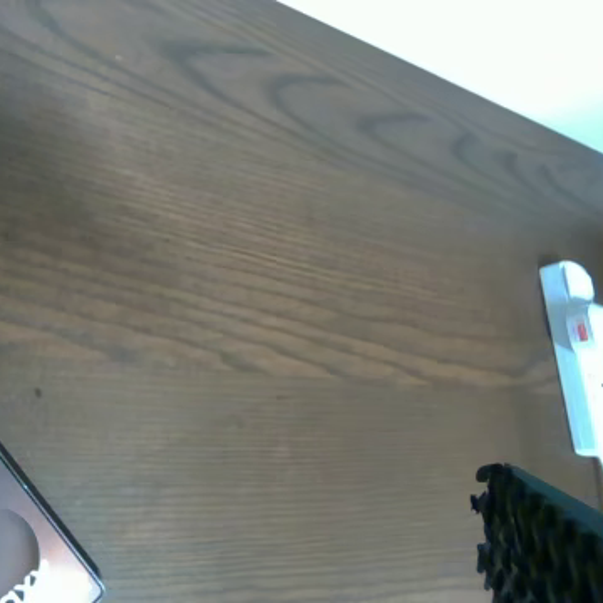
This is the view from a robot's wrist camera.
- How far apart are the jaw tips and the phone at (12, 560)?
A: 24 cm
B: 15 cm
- A
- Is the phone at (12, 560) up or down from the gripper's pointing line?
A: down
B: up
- A
